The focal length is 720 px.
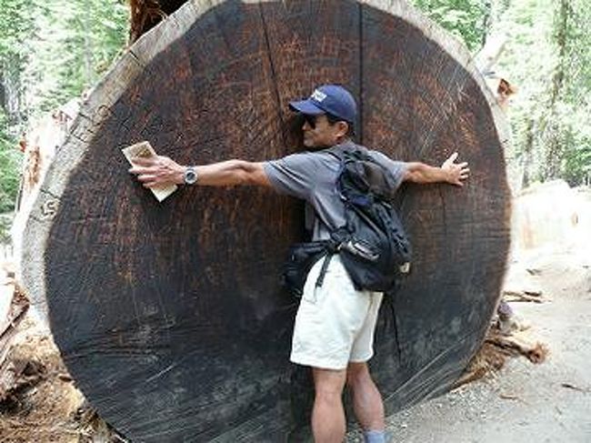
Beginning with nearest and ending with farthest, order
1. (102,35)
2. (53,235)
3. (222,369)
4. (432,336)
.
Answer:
1. (53,235)
2. (222,369)
3. (432,336)
4. (102,35)

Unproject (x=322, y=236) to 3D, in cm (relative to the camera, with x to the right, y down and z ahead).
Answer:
(12, 7, 316)

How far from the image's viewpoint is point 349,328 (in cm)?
311

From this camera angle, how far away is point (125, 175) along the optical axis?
284cm

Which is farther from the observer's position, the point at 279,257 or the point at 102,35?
the point at 102,35

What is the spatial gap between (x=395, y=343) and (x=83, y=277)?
1.84 metres

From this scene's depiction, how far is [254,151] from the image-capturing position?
3.20m

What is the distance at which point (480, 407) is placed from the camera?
165 inches

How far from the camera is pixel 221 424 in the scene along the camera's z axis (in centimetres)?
334

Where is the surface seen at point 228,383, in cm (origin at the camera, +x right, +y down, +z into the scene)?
(-31, 75, 333)

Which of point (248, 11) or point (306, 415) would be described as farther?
point (306, 415)

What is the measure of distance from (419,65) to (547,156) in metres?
13.1

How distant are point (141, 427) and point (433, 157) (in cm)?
201

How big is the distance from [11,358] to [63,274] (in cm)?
170

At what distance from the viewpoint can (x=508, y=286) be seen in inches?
275

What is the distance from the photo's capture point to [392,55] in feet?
11.6

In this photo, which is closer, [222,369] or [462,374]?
[222,369]

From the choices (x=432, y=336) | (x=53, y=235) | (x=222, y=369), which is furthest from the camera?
(x=432, y=336)

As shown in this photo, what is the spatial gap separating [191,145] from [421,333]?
182 cm

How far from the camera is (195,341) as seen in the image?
318cm

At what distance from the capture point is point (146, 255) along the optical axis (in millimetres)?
2963

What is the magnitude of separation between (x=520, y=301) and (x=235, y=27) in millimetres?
4486

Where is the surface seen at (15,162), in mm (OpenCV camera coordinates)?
(-5371, -1135, 13773)
